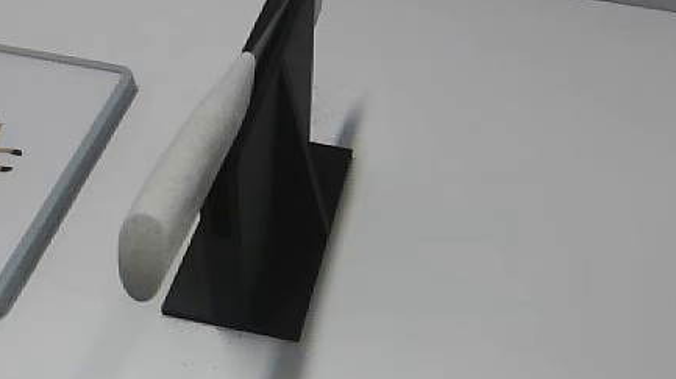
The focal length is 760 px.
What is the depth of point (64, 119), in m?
0.50
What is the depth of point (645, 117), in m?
0.54
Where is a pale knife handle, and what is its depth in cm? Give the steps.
Location: (167, 205)
Opposite edges: (160, 159), (210, 185)
Apparent span = √((210 − 160)² + (185 − 159)²) = 56 px
Actual span ≈ 2.0 cm
Distance from the camera = focal length × actual span / apparent span = 760 × 2.0 / 56 = 27.1 cm
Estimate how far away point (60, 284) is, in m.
0.43
